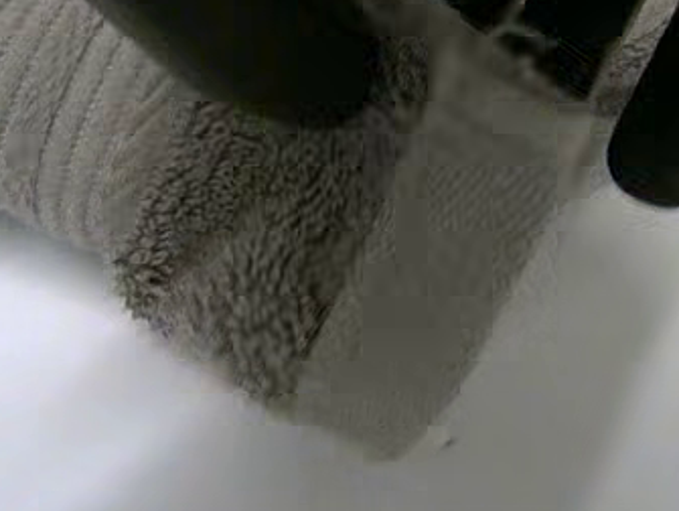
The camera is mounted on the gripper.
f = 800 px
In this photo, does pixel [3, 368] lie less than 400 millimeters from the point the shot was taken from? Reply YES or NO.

YES.

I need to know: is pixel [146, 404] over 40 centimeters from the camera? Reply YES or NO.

NO.

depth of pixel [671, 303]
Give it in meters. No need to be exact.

Roughly 0.25 meters.

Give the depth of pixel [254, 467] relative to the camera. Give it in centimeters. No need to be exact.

Roughly 21 centimeters.

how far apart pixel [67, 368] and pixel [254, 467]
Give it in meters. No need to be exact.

Roughly 0.05 meters.

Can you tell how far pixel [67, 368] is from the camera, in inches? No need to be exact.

Roughly 8 inches.

